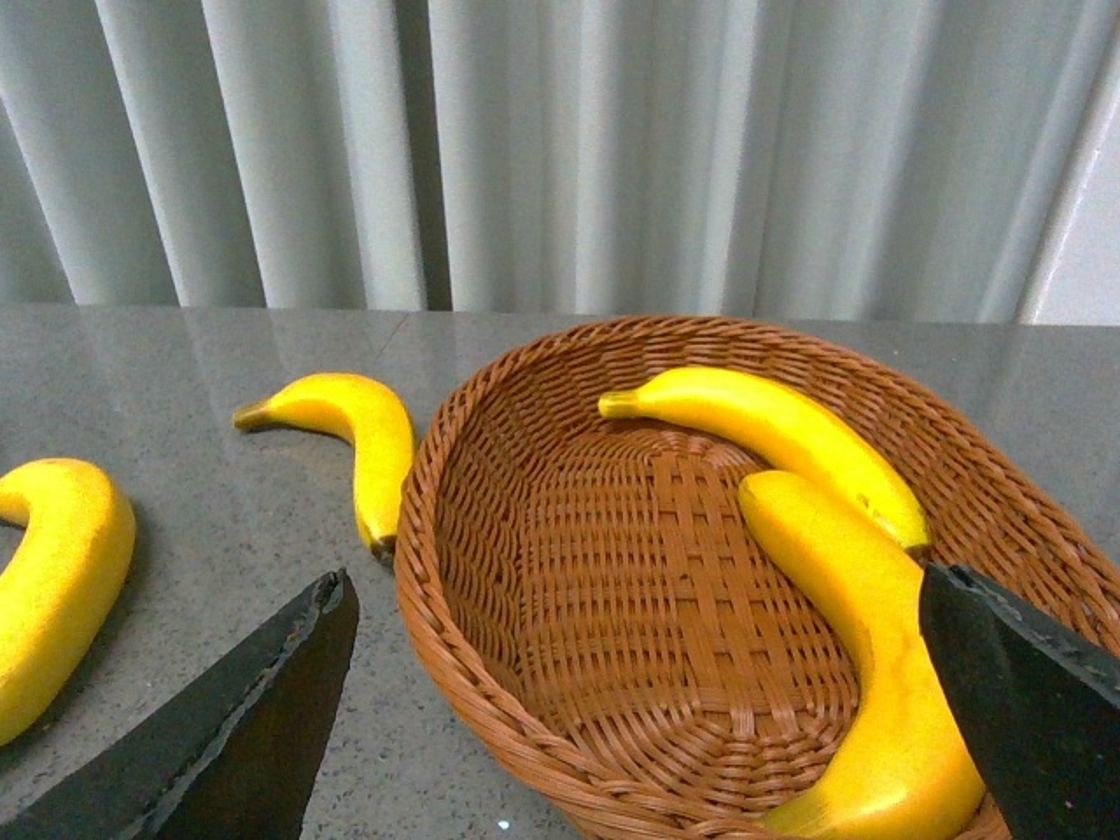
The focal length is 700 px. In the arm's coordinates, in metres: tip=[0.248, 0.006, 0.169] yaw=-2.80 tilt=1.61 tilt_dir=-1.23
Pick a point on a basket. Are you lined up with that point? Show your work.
Basket: at (597, 613)
Spot straight below the gripper: below the image
Gap right in the image ≈ 0.005 m
Gap up in the image ≈ 0.149 m
Image right, in the arm's axes = (cos(yaw), sin(yaw)) = (cos(-2.80), sin(-2.80)) = (-0.942, -0.335)
Image up, in the arm's axes = (-sin(yaw), cos(yaw)) = (0.335, -0.942)
Move = gap right * image right + gap up * image up = 0.005 * (-0.942, -0.335) + 0.149 * (0.335, -0.942) = (0.045, -0.142) m
New position = tip + move = (0.248, 0.006) + (0.045, -0.142) = (0.293, -0.136) m
Length of the move = sqrt(0.045^2 + (-0.142)^2) = 0.149 m
Lined up (within 0.02 m)? 0.149 >= 0.02, so no
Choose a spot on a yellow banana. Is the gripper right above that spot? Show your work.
Yellow banana: at (763, 415)
Spot straight below the gripper: below the image
Gap right in the image ≈ 0.101 m
Gap up in the image ≈ 0.263 m
Image right, in the arm's axes = (cos(yaw), sin(yaw)) = (cos(-2.80), sin(-2.80)) = (-0.942, -0.335)
Image up, in the arm's axes = (-sin(yaw), cos(yaw)) = (0.335, -0.942)
Move = gap right * image right + gap up * image up = 0.101 * (-0.942, -0.335) + 0.263 * (0.335, -0.942) = (-0.007, -0.282) m
New position = tip + move = (0.248, 0.006) + (-0.007, -0.282) = (0.241, -0.276) m
Length of the move = sqrt((-0.007)^2 + (-0.282)^2) = 0.282 m
Lined up (within 0.02 m)? 0.282 >= 0.02, so no
